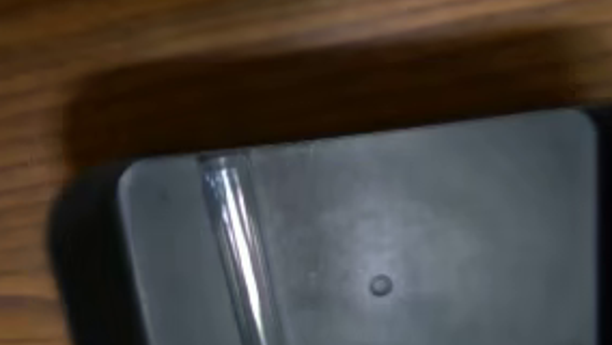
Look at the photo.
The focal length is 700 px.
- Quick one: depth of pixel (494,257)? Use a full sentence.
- Relative to the camera, pixel (494,257) sits at a depth of 24.5 cm.
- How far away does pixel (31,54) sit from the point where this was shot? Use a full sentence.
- In camera coordinates, pixel (31,54) has a depth of 22.2 cm.
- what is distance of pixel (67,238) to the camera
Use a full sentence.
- As far as I can tell, pixel (67,238) is 20.1 cm from the camera.
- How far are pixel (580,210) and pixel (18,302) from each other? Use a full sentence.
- A string stretched from pixel (580,210) to pixel (18,302) would measure 19.5 cm.
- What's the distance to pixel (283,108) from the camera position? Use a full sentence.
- Pixel (283,108) is at a depth of 23.0 cm.
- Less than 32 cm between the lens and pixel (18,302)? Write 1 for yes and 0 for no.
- 1
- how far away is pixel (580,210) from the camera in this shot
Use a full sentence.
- The distance between the camera and pixel (580,210) comes out to 24.2 cm.
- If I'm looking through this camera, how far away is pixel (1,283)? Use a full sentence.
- The distance between the camera and pixel (1,283) comes out to 23.9 cm.
